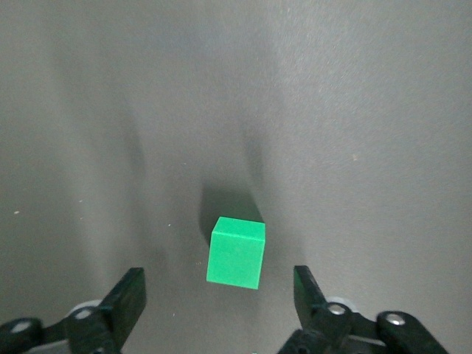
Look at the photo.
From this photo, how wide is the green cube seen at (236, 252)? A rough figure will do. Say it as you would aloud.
three centimetres
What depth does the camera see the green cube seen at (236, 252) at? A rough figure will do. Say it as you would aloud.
nineteen centimetres
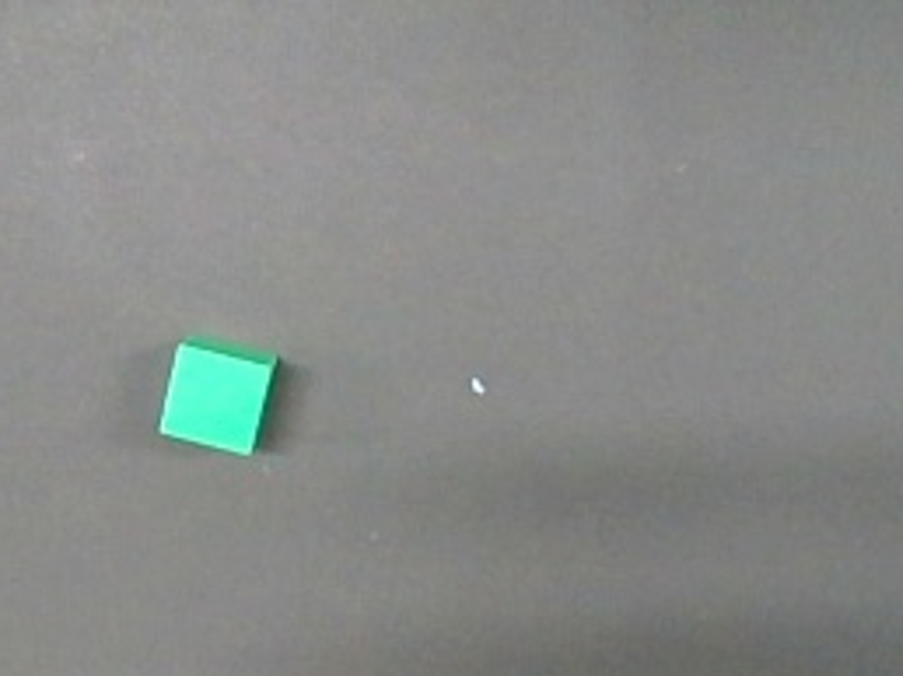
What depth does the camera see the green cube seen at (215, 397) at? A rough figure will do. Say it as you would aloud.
fifty-one centimetres
